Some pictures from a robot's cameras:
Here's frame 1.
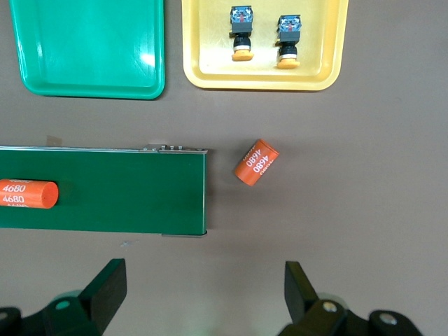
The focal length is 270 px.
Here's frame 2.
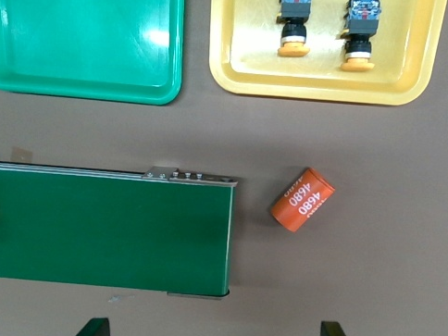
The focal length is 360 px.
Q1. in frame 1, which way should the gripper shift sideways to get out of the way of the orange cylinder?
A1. Right.

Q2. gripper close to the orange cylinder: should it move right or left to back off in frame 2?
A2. Left.

